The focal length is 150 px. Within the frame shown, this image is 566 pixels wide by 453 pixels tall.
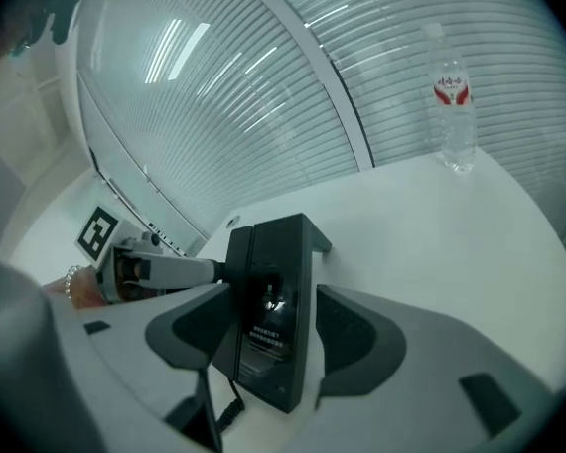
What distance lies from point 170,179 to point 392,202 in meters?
0.943

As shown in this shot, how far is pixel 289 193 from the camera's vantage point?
0.442m

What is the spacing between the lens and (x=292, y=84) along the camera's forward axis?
0.850 feet

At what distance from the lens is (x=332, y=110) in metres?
0.278

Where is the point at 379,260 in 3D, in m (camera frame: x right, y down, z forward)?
(0.131, 0.048, 0.184)

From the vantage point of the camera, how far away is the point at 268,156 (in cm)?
42.0

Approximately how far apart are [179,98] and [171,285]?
585 mm

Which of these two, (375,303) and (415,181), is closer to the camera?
(375,303)

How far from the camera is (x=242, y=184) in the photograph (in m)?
0.532

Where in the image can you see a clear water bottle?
[454, 102]

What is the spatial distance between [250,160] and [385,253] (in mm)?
439

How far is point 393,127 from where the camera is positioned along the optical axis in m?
0.248

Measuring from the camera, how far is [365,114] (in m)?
0.251

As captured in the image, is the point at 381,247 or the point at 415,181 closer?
the point at 381,247

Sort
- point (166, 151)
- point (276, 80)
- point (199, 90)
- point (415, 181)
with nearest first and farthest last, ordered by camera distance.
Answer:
1. point (415, 181)
2. point (276, 80)
3. point (199, 90)
4. point (166, 151)

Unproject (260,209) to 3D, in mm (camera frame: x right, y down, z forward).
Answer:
(-71, -55, 469)

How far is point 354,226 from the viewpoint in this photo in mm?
245

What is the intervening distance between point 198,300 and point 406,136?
1.428 feet
